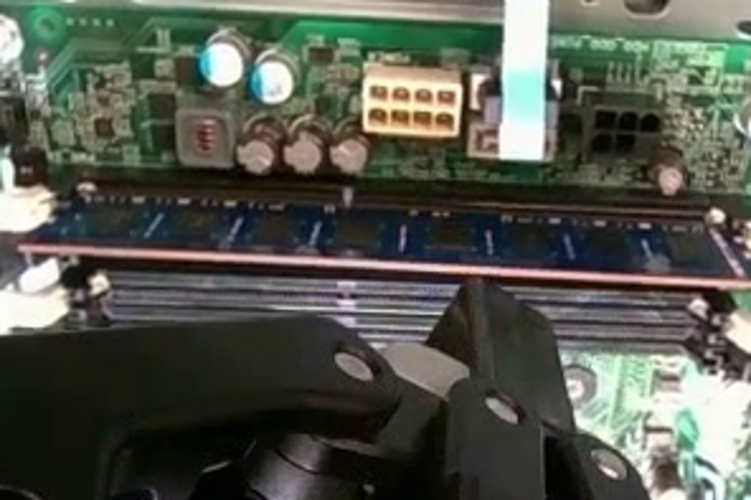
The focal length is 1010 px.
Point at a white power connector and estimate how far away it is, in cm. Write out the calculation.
Position in the image: (407, 100)
Endpoints: (360, 97), (461, 106)
Size in the image = √((461 − 360)² + (106 − 97)²) = 101 px
Real size ≈ 1.9 cm
Depth = focal length × real size ÷ size in the image = 1010 × 1.9 ÷ 101 = 19.0 cm
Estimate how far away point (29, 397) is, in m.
0.081
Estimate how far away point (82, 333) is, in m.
0.093
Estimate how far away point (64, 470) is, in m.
0.076
